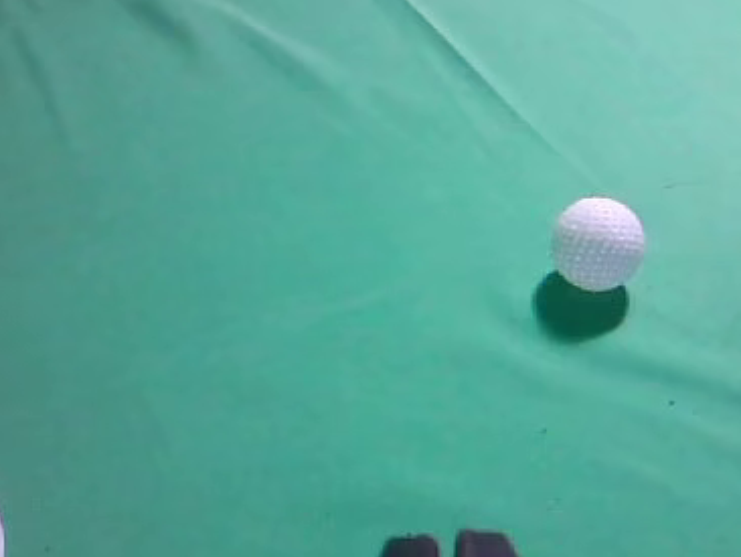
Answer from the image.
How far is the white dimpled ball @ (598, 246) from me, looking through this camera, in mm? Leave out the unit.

409

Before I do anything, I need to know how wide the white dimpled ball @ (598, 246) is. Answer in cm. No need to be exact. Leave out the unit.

4

